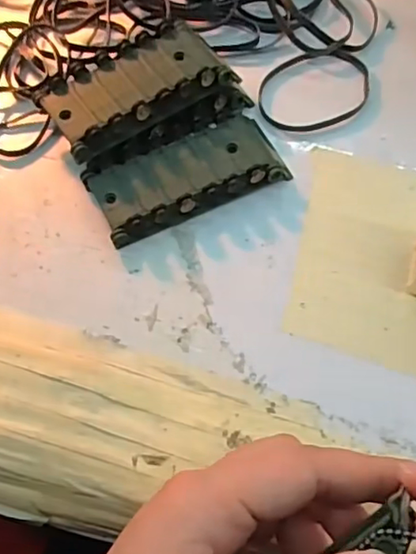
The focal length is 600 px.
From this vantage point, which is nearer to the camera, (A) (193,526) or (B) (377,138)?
(A) (193,526)

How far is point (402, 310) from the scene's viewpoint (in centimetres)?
27.6

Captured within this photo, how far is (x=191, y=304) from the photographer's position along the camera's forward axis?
0.274 meters

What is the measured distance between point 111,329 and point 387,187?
0.159 m

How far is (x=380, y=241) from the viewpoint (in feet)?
0.965

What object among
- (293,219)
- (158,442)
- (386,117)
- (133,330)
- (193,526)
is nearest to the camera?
(193,526)

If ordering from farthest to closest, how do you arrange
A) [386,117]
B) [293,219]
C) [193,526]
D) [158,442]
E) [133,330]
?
1. [386,117]
2. [293,219]
3. [133,330]
4. [158,442]
5. [193,526]

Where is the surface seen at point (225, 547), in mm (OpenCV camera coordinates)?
(5, 78, 170)

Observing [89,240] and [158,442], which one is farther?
[89,240]

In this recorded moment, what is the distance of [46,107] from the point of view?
29.3 cm

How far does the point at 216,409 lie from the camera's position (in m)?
0.252

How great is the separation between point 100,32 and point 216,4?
6.9 centimetres

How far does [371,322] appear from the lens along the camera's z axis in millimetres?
274

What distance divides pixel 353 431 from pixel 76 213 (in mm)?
165

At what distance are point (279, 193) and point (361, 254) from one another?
51 mm

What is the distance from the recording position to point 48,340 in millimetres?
260

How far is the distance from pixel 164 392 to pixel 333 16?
0.826 ft

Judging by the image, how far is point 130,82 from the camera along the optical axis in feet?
0.971

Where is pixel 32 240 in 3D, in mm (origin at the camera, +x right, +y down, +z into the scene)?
(-84, -17, 286)

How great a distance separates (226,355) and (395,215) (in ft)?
0.374

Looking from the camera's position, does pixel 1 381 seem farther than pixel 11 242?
No

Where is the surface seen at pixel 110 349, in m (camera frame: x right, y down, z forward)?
(-0.043, 0.032, 0.261)

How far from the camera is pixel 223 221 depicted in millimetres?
296
